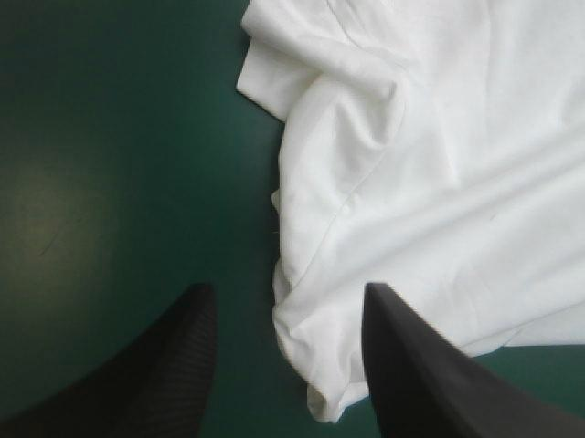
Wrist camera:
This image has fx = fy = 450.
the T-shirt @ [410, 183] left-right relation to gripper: right
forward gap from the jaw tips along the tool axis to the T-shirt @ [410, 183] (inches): 5.4
